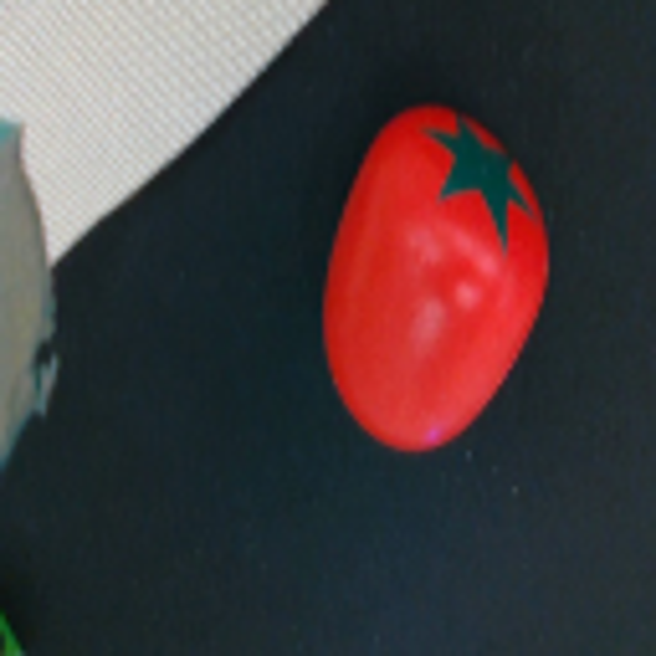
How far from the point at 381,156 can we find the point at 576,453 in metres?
0.10

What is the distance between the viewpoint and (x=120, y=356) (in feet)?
0.55

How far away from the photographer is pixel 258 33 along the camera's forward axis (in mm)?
131

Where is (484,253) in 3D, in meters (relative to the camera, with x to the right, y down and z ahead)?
(0.033, -0.013, 0.133)

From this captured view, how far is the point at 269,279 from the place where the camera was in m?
0.16

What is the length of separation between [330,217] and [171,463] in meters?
0.08

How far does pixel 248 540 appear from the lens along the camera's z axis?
7.87 inches

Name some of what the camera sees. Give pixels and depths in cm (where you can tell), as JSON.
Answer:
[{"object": "tomato", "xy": [433, 269], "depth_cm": 13.3}, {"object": "black table", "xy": [181, 489], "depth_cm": 19.0}, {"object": "woven placemat", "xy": [130, 64]}]

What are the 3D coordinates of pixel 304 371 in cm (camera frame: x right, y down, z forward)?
(-0.6, 0.8, 17.3)

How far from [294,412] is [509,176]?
7.7 centimetres

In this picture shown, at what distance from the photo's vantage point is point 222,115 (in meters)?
0.14

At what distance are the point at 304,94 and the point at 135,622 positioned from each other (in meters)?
0.15

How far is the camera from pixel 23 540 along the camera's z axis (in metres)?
0.20

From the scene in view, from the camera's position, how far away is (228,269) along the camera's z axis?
0.517 feet

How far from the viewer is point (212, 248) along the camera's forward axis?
0.15 metres
